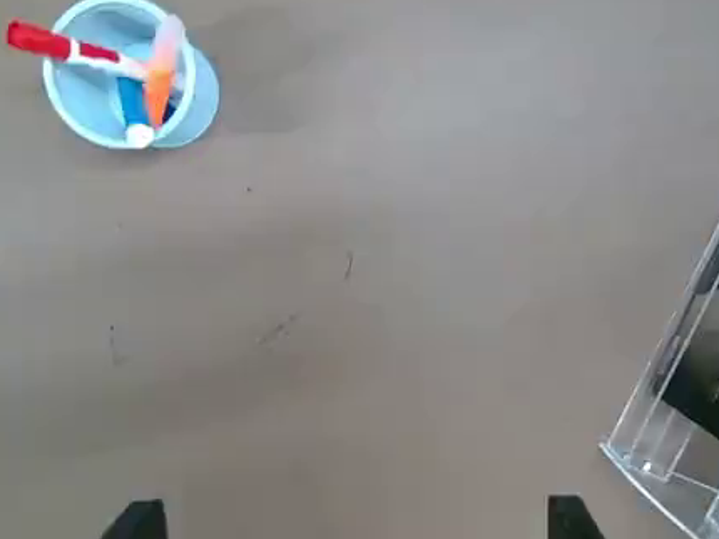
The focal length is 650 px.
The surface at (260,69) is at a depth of 0.492 m.
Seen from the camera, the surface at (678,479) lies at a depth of 0.538 m.
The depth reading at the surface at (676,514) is 0.541 m.
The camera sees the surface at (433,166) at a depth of 0.502 m.
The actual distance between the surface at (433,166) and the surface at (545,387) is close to 0.204 m.
